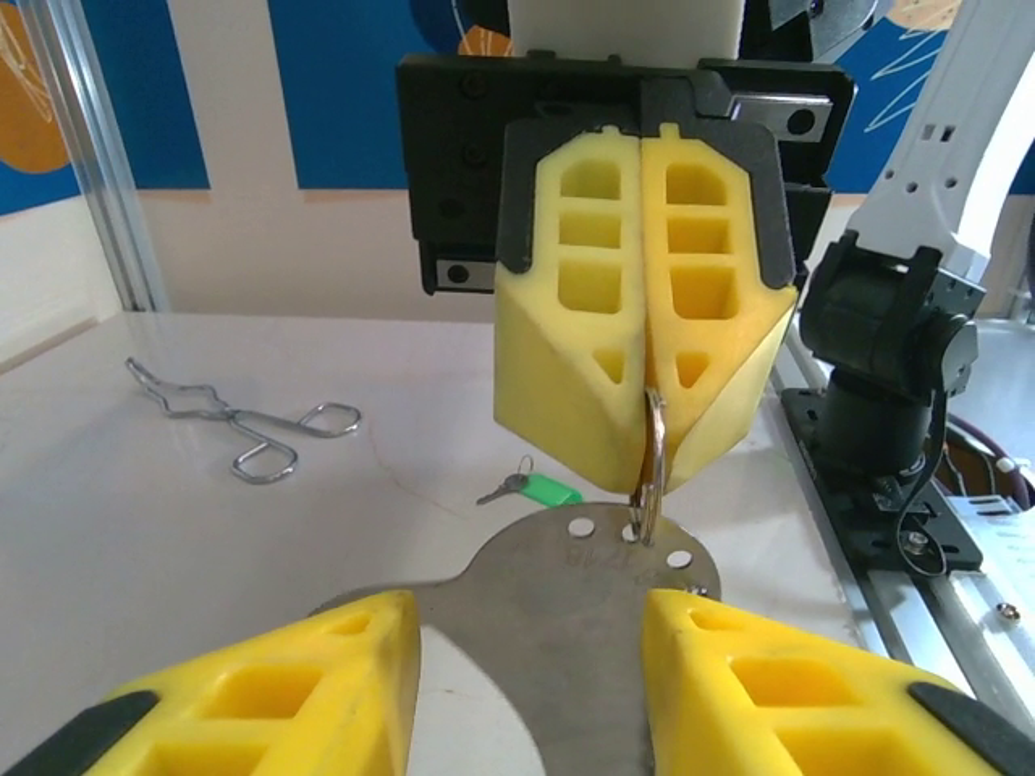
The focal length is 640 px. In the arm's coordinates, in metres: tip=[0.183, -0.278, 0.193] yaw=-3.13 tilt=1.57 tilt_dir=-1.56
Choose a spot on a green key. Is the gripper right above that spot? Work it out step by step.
Green key: pixel (540, 489)
Spot straight below the gripper: (529, 623)
Gap right in the picture ≈ 0.002 m
Gap up in the picture ≈ 0.277 m
Picture right, in the arm's axes = (cos(yaw), sin(yaw)) = (cos(-3.13), sin(-3.13)) = (-1.000, -0.012)
Picture up, in the arm's axes = (-sin(yaw), cos(yaw)) = (0.012, -1.000)
Move = gap right × picture right + gap up × picture up = 0.002 × (-1.000, -0.012) + 0.277 × (0.012, -1.000) = (0.001, -0.277) m
New position = tip + move = (0.183, -0.278) + (0.001, -0.277) = (0.184, -0.555) m
Distance to move = √(0.001² + (-0.277)²) = 0.277 m
Lined up (within 0.02 m)? 0.277 ≥ 0.02, so no
